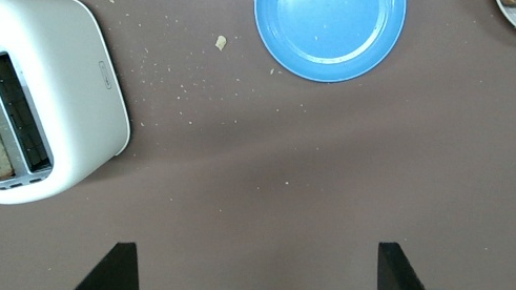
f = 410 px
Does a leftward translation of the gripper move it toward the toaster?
Yep.
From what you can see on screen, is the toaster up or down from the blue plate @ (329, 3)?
Down.
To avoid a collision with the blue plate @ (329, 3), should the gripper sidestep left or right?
Left.
